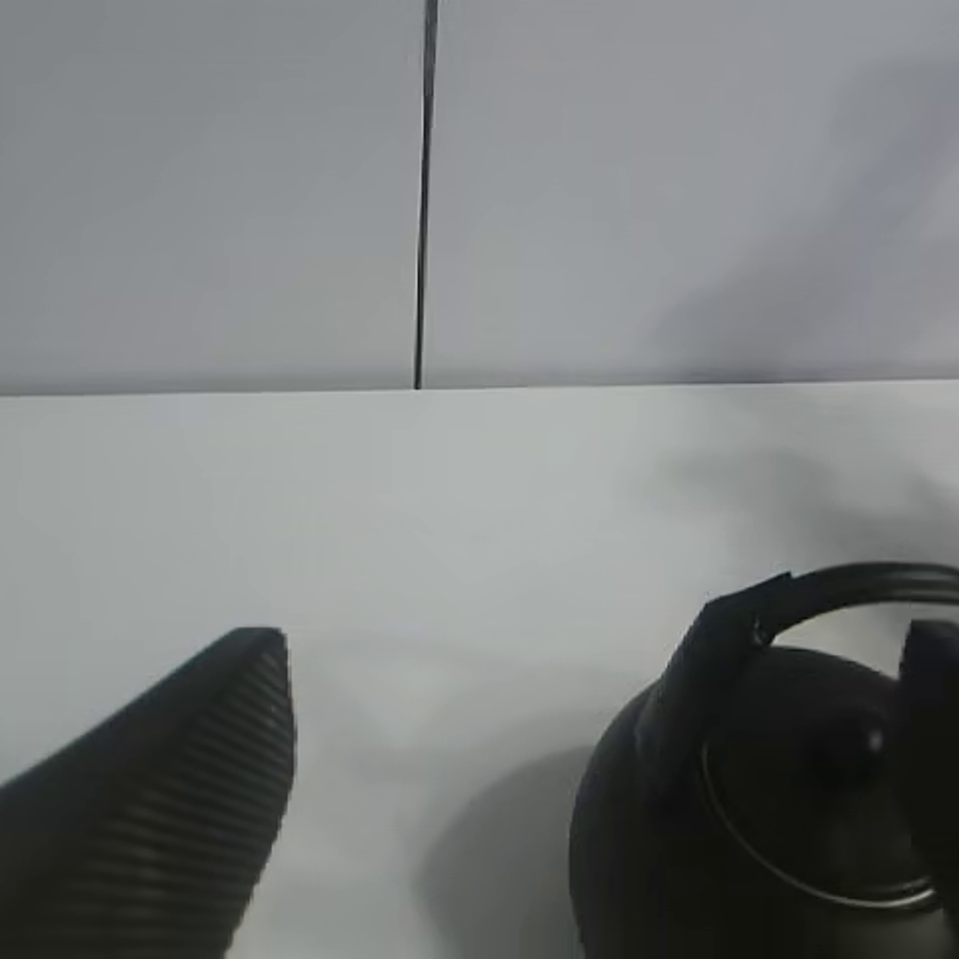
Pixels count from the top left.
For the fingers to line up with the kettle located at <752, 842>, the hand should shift 4.1 centimetres right.
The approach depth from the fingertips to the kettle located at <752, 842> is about 8.7 centimetres.
